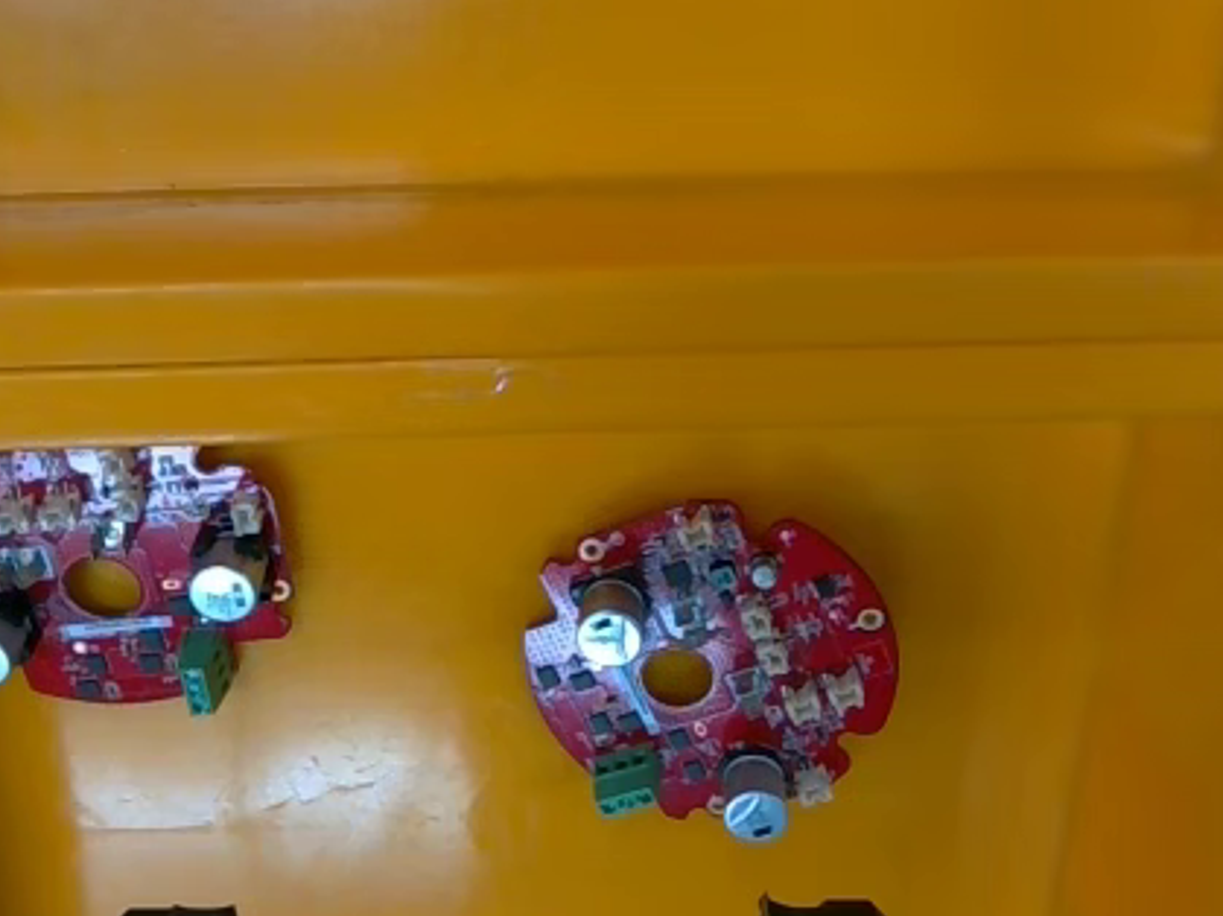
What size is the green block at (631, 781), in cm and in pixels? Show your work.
Real size ≈ 1.7 cm
Edges: (593, 781), (661, 781)
Apparent size = 661 - 593 = 68 px
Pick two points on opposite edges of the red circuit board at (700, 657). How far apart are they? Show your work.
Real size ≈ 9.0 cm
Edges: (531, 674), (894, 639)
Apparent size = √((894 - 531)² + (674 - 639)²) = 365 px
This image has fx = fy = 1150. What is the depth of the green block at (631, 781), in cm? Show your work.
Distance = focal length · real size / apparent size = 1150 · 1.7 / 68 = 28.8 cm
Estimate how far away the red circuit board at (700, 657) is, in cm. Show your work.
Distance = focal length · real size / apparent size = 1150 · 9.0 / 365 = 28.4 cm
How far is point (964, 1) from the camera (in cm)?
24.3
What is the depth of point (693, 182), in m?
0.253
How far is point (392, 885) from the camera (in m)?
0.320
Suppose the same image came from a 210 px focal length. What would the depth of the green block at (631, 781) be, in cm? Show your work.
Distance = focal length · real size / apparent size = 210 · 1.7 / 68 = 5.2 cm
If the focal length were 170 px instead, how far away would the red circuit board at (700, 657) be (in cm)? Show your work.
Distance = focal length · real size / apparent size = 170 · 9.0 / 365 = 4.2 cm
